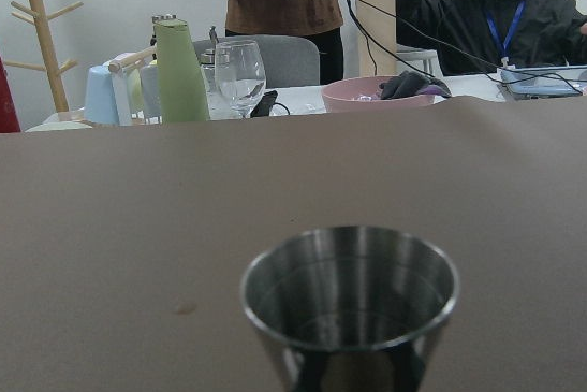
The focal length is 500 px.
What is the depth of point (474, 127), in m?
0.586
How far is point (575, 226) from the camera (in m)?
0.357
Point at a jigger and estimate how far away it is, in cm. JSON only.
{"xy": [348, 305], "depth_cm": 16.3}
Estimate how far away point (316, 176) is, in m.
0.474
